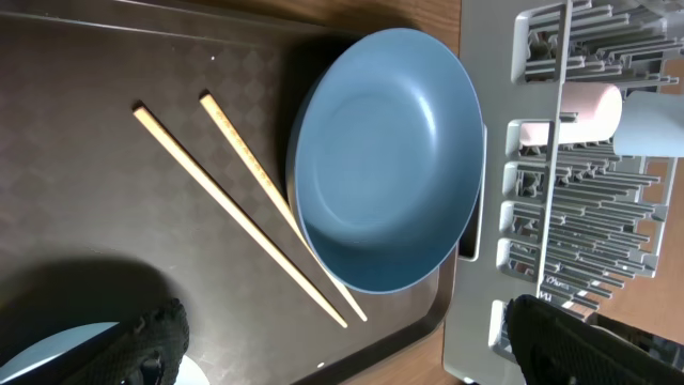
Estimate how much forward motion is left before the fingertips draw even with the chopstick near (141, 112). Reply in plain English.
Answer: 4.9 inches along the approach axis.
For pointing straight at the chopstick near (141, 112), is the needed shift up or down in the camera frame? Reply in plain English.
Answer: It's up.
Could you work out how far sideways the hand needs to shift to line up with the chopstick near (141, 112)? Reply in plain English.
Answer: 4.5 inches to the left, more or less.
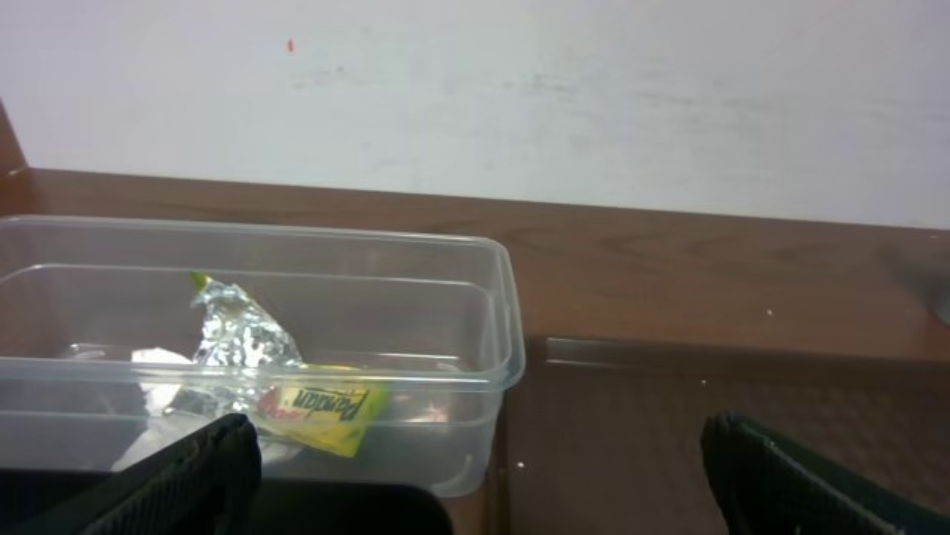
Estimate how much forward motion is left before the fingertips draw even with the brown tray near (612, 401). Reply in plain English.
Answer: 7.4 inches along the approach axis.
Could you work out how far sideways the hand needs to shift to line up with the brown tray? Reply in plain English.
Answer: 3.6 inches to the right, more or less.
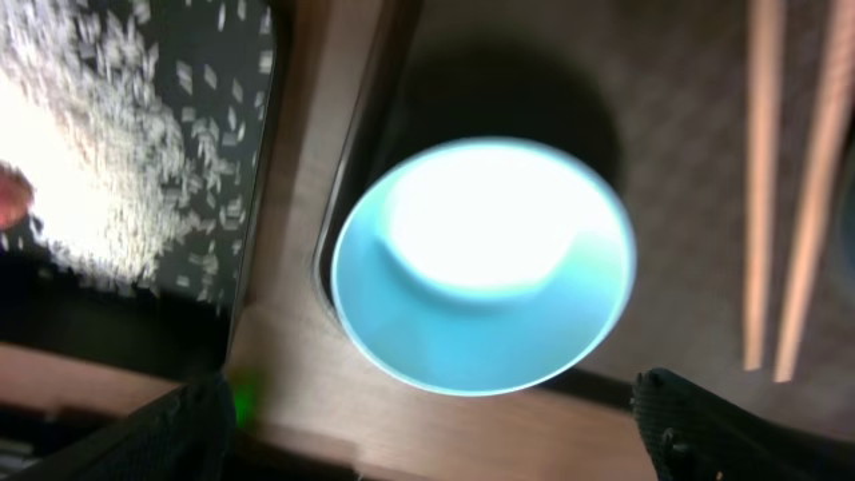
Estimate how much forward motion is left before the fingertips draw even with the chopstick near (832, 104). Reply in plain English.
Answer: 4.8 inches along the approach axis.
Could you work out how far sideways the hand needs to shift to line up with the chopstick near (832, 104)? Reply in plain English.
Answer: 6.9 inches to the right, more or less.
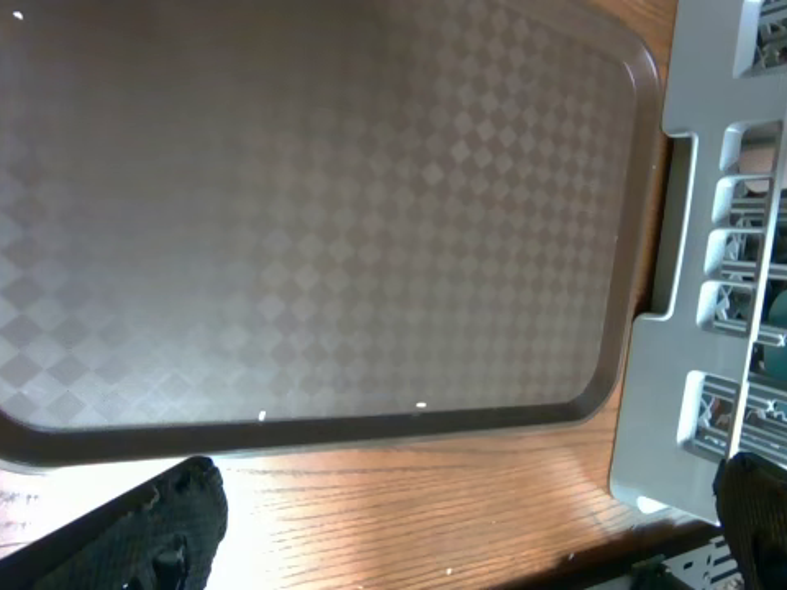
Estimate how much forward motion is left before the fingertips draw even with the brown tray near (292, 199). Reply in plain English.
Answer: 8.3 inches along the approach axis.
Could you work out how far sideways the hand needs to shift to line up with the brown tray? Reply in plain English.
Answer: 3.7 inches to the left, more or less.
